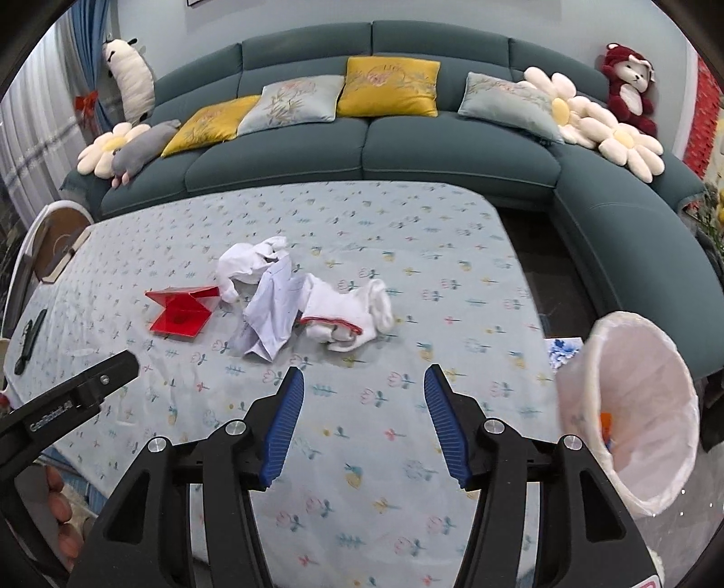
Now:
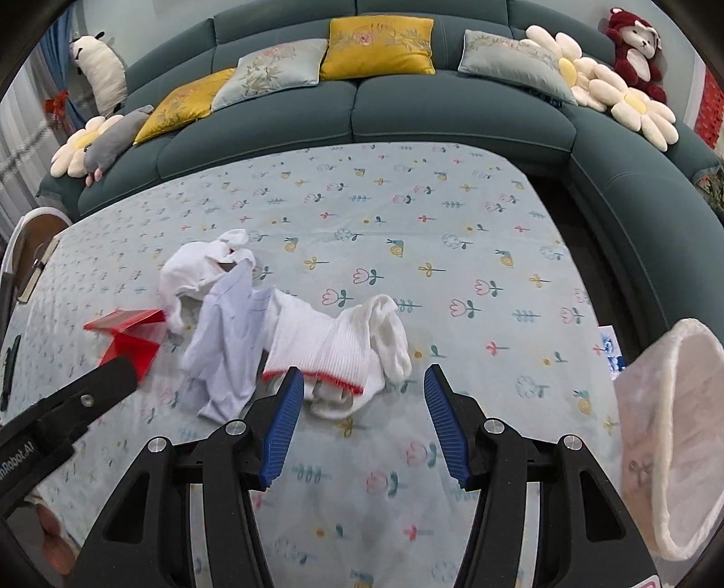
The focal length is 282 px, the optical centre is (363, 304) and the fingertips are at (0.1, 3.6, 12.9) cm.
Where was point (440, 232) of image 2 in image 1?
[420, 248]
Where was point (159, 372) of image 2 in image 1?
[211, 330]
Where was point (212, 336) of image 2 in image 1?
[266, 298]
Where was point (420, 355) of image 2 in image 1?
[400, 320]
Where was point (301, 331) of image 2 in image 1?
[325, 299]
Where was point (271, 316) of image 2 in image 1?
[306, 289]
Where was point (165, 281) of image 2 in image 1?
[222, 266]
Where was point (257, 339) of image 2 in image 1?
[292, 307]
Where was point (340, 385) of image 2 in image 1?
[349, 326]
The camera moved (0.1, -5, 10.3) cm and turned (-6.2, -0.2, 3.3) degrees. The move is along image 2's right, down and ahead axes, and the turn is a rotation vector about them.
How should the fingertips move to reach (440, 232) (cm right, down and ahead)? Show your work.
Match in image 1: (420, 248)
Lens distortion: small
Corrected for the turn = (420, 248) rotated by (6.2, 0.2, -3.3) degrees = (418, 212)
Shift in x = 418 − 440 = -22 px
Pixels from centre = 418 − 363 = 55 px
Depth = (focal length × move right − pixels from centre × move ahead) ÷ shift = (282 × 0.1 − 55 × 10.3) ÷ (-22) = (28.2 − 566.5) ÷ (-22) = -538.3 ÷ (-22) = 24.5 cm
Right of the camera ≈ 7.0 cm
Down from the camera ≈ -6.6 cm
Offset = (right, down, depth) − fingertips = (7.0, -6.6, 24.5) − (0.1, 3.6, 12.9) = (6.9, -10.2, 11.6) cm
Between the fingers? no
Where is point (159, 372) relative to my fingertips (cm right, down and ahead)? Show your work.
Match in image 1: (211, 330)
Lens distortion: too large to triangulate
Depth by eye ≈ 18.9 cm
Right of the camera ≈ -17.4 cm
Down from the camera ≈ 5.8 cm
Offset = (right, down, depth) − fingertips = (-17.4, 5.8, 18.9) − (0.1, 3.6, 12.9) = (-17.5, 2.2, 6.0) cm
Between the fingers? no
